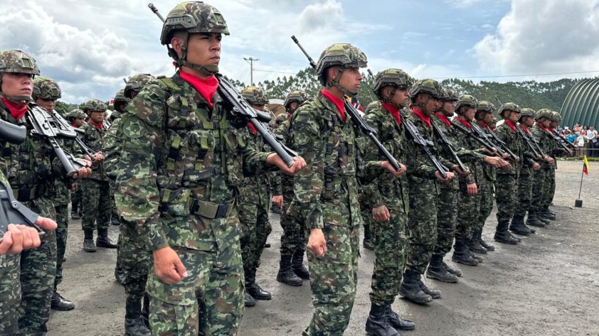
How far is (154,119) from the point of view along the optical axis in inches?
96.6

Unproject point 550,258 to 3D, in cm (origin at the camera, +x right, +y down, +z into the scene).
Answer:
(417, 150, 738)

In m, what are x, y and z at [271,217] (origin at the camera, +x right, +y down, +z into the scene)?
(-0.67, 1.18, 10.79)

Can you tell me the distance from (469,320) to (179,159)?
3808 millimetres

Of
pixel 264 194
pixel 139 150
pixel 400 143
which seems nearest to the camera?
pixel 139 150

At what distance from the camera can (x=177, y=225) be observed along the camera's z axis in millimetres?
2518

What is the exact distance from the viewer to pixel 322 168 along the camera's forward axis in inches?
132

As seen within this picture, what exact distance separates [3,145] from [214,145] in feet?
6.74

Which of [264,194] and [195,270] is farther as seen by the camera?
[264,194]

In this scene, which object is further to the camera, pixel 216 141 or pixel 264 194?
pixel 264 194

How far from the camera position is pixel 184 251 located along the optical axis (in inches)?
98.1

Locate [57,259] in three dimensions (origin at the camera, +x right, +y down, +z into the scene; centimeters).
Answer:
(-267, 102, 498)

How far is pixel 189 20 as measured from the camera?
2568mm

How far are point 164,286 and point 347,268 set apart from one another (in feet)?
4.74

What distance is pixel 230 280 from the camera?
2.56 metres

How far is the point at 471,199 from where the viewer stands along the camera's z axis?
7.09 m

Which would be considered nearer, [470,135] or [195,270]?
[195,270]

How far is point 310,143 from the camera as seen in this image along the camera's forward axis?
3430 millimetres

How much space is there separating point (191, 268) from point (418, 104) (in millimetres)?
4071

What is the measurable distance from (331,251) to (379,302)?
123 cm

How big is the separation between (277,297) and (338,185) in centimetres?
249

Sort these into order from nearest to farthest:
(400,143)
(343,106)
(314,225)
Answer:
(314,225)
(343,106)
(400,143)

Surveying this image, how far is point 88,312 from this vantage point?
491 centimetres
